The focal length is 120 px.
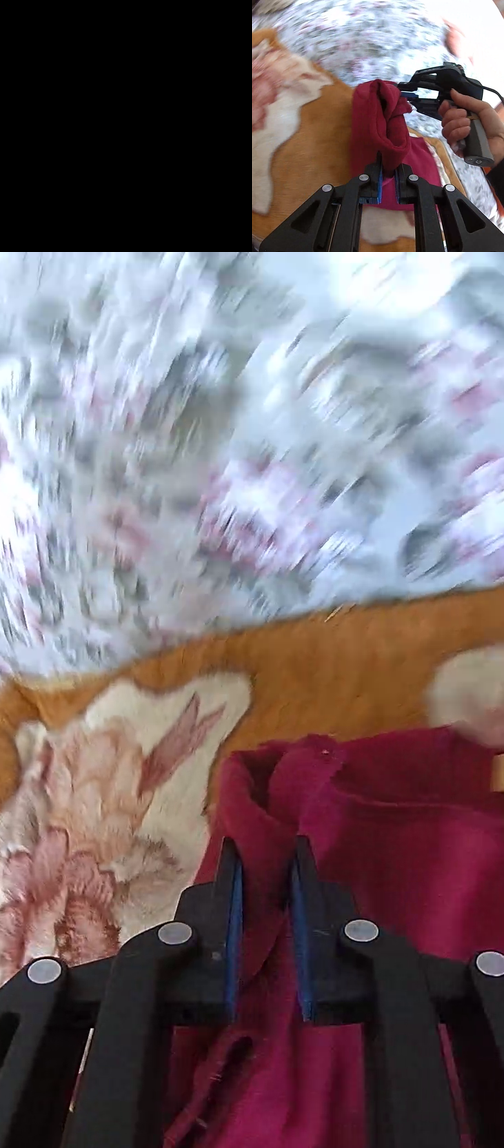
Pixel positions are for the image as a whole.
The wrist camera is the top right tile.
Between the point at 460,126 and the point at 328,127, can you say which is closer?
the point at 460,126

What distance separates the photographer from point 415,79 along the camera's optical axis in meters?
0.197

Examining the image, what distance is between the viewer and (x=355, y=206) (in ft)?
0.176

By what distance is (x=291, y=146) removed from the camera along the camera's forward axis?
0.143 m

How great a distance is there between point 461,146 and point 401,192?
0.096 m

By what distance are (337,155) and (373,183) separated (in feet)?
0.441

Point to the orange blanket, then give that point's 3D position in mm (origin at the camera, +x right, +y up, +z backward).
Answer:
(315, 139), at (-107, -23, -184)

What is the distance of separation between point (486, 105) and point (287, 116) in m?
0.310

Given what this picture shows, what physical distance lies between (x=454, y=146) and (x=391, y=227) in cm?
16.6

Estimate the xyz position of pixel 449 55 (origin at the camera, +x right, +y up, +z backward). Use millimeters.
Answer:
(347, 356, -440)

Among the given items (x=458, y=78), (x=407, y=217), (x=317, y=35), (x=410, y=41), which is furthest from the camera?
(x=410, y=41)

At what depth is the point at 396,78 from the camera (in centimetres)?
44.3

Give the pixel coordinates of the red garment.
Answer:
(373,120)

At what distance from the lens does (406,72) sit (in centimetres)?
45.0

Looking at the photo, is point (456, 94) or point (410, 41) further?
point (410, 41)

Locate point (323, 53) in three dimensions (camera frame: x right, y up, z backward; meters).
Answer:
(-0.203, 0.259, -0.340)

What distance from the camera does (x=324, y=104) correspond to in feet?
0.843

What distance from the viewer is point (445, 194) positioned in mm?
57

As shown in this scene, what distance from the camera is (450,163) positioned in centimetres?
45.1
